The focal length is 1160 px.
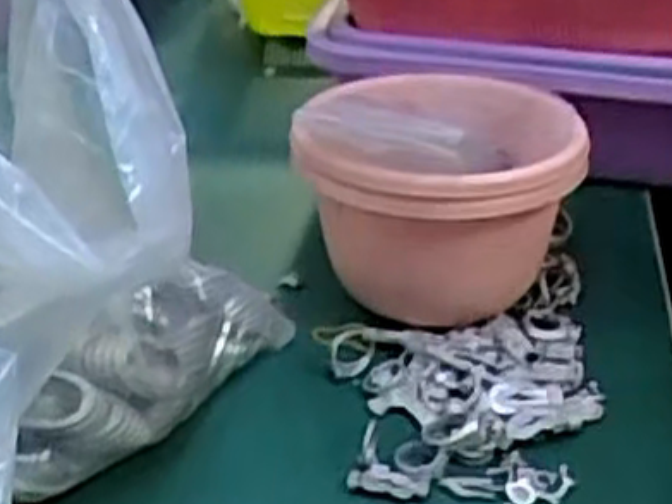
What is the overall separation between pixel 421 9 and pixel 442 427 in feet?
0.90

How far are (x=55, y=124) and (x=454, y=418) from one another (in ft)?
0.70

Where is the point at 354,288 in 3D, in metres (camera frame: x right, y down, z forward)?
(0.010, 0.019, 0.613)

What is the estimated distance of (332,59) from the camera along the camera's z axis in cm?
69.1

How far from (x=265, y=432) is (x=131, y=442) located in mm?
64

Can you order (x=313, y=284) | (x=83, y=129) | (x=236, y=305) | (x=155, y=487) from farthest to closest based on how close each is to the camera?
(x=313, y=284) → (x=236, y=305) → (x=155, y=487) → (x=83, y=129)

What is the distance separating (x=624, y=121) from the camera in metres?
0.66

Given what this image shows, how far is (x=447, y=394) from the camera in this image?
0.54 m

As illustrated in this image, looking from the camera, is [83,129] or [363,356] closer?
[83,129]

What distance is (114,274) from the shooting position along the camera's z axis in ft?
1.28

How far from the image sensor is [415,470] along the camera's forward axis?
0.50m

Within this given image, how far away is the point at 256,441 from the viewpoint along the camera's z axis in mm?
526

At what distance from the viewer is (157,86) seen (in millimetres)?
450

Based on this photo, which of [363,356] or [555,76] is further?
[555,76]

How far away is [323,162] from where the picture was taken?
53.8 centimetres

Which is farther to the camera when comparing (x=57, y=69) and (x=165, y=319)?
(x=165, y=319)

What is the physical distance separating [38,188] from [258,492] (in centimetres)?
16.7

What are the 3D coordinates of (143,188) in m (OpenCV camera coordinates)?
(-0.064, -0.021, 0.393)

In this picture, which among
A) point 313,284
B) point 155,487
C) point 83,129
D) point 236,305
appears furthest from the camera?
point 313,284

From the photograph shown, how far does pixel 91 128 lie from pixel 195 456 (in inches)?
6.39

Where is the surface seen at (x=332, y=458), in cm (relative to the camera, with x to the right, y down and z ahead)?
(-0.1, 9.1, 52.0)

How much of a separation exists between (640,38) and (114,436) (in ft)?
1.21

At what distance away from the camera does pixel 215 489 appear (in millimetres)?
500
